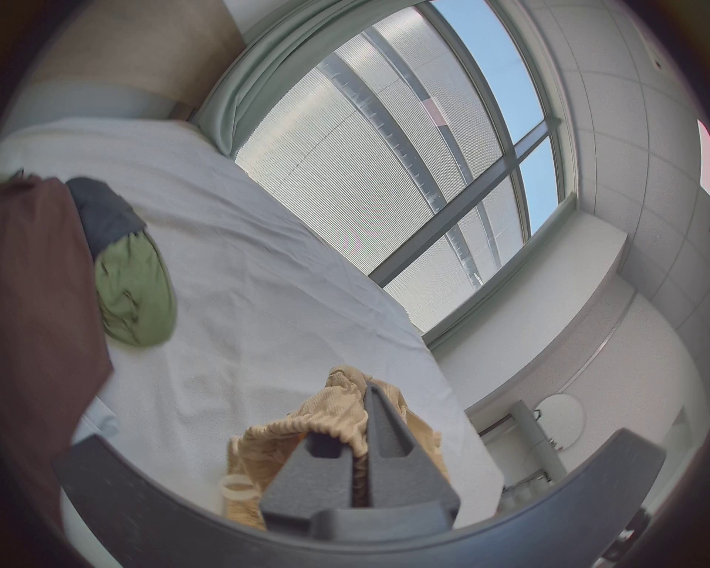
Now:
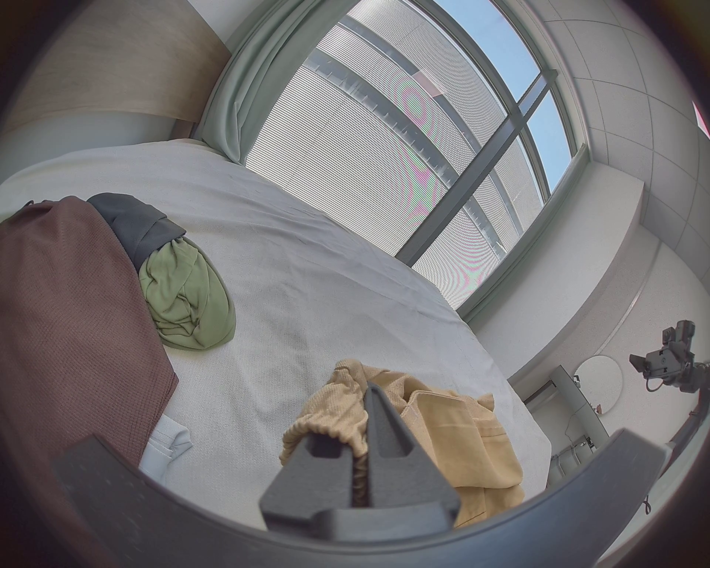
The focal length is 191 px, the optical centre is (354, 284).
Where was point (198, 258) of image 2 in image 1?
[151, 255]
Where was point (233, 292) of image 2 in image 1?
[180, 294]
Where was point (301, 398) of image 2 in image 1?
[224, 408]
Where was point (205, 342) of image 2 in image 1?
[141, 339]
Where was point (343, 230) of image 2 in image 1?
[319, 242]
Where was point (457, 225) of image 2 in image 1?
[436, 251]
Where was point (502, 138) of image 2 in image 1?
[493, 175]
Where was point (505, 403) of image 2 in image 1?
[455, 436]
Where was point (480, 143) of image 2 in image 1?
[473, 177]
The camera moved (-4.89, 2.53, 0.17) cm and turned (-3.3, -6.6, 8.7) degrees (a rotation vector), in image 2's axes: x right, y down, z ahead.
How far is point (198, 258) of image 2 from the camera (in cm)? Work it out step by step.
Match in image 1: (151, 255)
Lens distortion: too large to triangulate
Depth by eye ~ 19.7 cm
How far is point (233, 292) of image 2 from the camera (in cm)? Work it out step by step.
Match in image 1: (180, 294)
Lens distortion: too large to triangulate
Depth by eye ~ 24.2 cm
